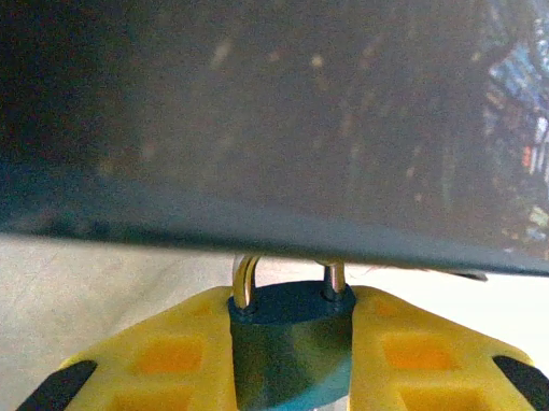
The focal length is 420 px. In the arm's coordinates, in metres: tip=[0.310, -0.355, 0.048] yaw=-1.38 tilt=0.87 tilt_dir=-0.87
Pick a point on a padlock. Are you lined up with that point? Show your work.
Padlock: at (292, 363)
Where the gripper would land if it went straight down: (216, 282)
Gap right in the image ≈ -0.010 m, ignoring height (the point only appears right of the landing spot because of the viewpoint)
Gap up in the image ≈ -0.003 m
Image right, in the arm's axes = (cos(yaw), sin(yaw)) = (cos(-1.38), sin(-1.38)) = (0.190, -0.982)
Image up, in the arm's axes = (-sin(yaw), cos(yaw)) = (0.982, 0.190)
Move = gap right × image right + gap up × image up = -0.010 × (0.190, -0.982) + (-0.003) × (0.982, 0.190) = (-0.005, 0.009) m
New position = tip + move = (0.310, -0.355) + (-0.005, 0.009) = (0.305, -0.346) m
Distance to move = √((-0.005)² + 0.009²) = 0.010 m
Lined up (within 0.02 m)? 0.010 < 0.02, so yes
